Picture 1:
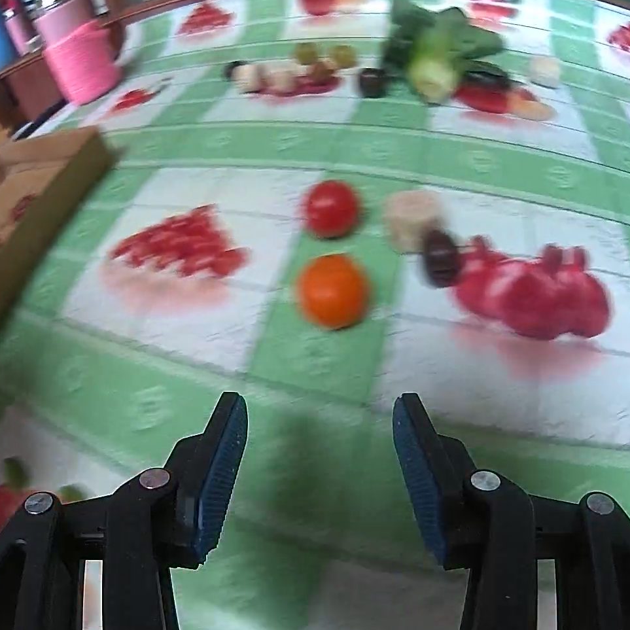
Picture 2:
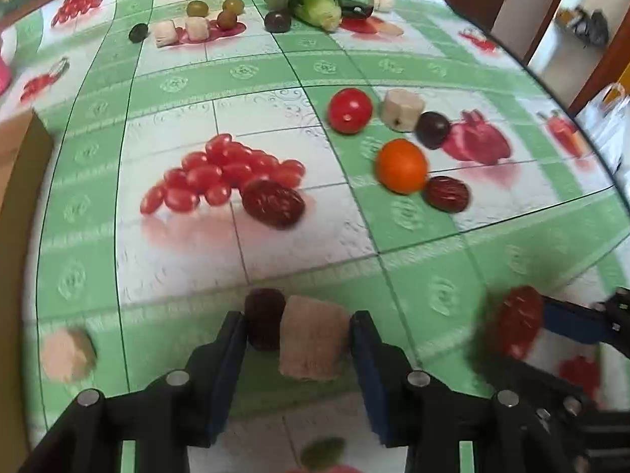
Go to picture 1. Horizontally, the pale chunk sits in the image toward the right.
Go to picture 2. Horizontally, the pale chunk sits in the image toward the left.
